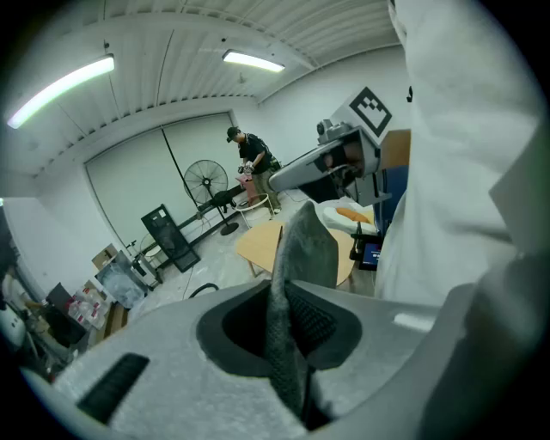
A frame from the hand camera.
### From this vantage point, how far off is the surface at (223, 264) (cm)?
173 centimetres

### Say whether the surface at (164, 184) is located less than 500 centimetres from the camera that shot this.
yes

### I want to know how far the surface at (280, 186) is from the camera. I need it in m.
0.15 metres

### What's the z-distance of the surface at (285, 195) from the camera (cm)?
311 centimetres

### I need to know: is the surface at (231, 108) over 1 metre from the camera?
yes

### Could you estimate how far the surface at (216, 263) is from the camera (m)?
1.79 metres

